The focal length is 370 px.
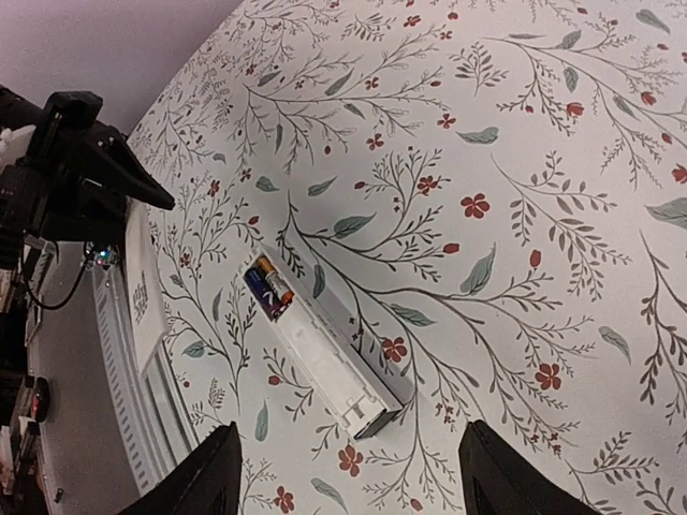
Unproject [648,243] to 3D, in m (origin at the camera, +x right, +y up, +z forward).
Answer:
(0.158, 0.007, 0.146)

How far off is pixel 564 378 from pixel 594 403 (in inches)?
0.84

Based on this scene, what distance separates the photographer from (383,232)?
9.14 inches

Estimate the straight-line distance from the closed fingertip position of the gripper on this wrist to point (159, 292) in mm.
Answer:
101

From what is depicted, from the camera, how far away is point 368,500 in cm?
18.2

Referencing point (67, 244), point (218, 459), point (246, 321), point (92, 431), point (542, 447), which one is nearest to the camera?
point (218, 459)

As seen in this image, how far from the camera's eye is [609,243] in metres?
0.158

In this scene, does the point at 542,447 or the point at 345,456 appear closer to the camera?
the point at 542,447

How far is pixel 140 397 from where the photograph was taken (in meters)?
0.319

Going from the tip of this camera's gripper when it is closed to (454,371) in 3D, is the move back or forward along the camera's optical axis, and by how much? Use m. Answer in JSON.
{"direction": "forward", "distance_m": 0.090}

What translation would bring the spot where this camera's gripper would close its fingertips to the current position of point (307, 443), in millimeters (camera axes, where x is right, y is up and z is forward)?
(-25, -68, 121)

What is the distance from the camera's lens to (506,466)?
0.066 meters

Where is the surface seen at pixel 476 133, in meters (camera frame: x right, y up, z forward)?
(0.084, 0.079, 0.218)

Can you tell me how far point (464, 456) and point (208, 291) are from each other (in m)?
0.265

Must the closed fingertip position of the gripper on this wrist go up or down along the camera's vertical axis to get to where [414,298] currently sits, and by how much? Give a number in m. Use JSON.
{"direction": "up", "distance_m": 0.028}

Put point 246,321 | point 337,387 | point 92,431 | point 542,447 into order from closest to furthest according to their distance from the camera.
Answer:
1. point 542,447
2. point 337,387
3. point 246,321
4. point 92,431

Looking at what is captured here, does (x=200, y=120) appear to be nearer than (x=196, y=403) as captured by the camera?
No

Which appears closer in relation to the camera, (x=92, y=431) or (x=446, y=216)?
(x=446, y=216)

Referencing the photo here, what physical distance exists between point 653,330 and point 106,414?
515 mm

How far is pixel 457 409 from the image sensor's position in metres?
0.176

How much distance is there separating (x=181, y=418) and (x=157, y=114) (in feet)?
1.563

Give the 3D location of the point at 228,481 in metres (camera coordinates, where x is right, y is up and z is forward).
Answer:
(-0.031, -0.060, 0.082)

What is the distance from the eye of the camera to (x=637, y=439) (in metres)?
0.122

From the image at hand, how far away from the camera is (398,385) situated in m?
0.197

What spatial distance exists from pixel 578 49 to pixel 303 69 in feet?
0.834

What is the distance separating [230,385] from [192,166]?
0.253 meters

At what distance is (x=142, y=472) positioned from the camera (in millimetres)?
290
